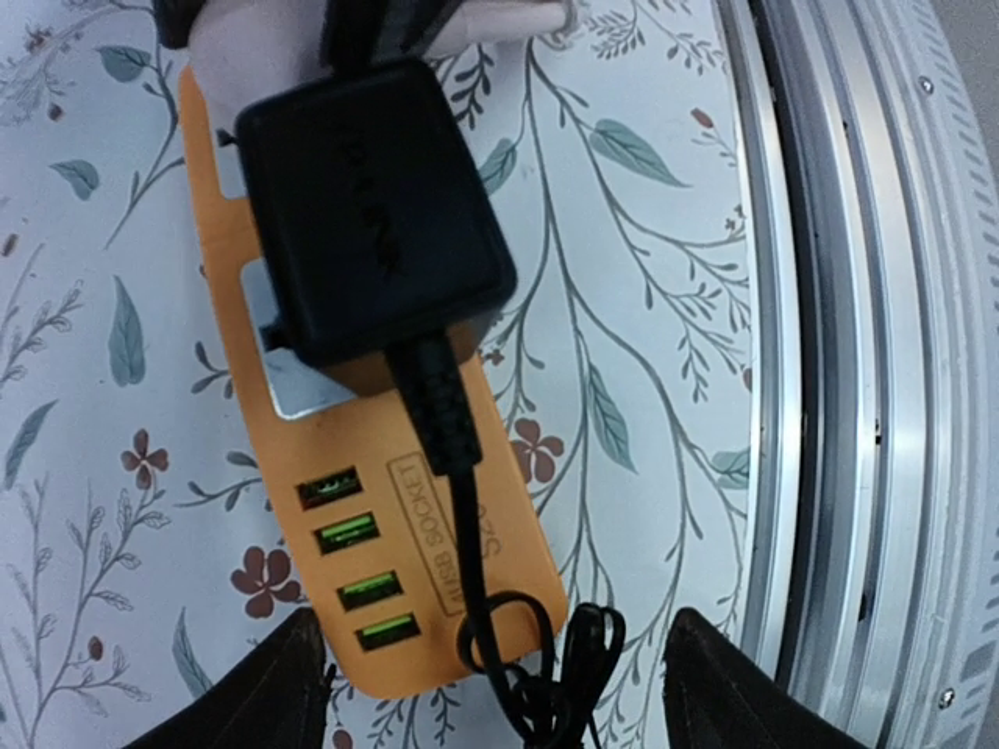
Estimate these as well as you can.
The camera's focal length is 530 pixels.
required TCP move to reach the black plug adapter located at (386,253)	0.012 meters left / 0.074 meters up / 0.007 meters back
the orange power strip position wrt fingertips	0.025 meters left / 0.022 meters up / 0.013 meters forward
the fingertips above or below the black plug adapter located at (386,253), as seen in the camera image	below
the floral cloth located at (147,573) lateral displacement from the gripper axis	0.095 meters left
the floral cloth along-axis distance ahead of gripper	0.019 meters
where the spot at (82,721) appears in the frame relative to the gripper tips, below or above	below
